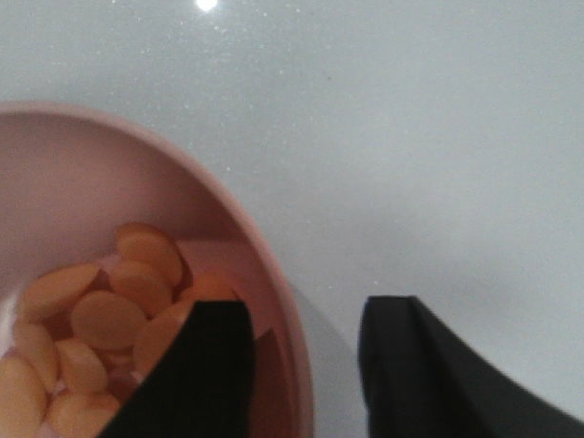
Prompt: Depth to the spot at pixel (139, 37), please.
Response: 174 millimetres

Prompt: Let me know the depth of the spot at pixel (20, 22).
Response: 178 millimetres

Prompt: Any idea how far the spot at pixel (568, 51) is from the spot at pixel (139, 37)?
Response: 150 millimetres

